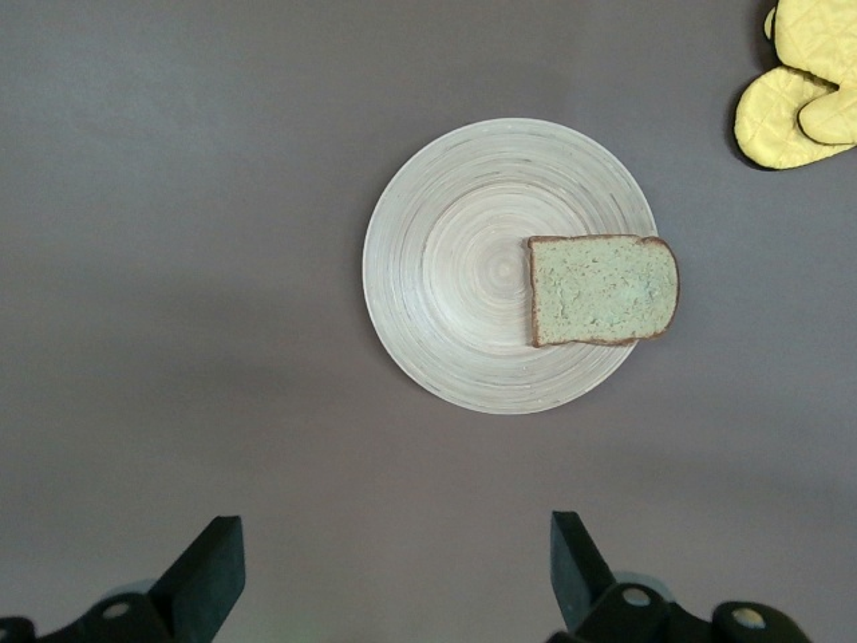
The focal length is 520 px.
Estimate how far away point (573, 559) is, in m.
0.122
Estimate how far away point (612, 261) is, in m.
0.513
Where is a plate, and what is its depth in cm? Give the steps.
Pixel: (447, 268)
Opposite edges: (477, 410), (532, 119)
Span in the image = √((532 - 477)² + (410 - 119)²) = 296 px
True span ≈ 30.2 cm
Depth = focal length · true span / span in the image = 520 · 30.2 / 296 = 53.1 cm
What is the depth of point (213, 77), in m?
0.535
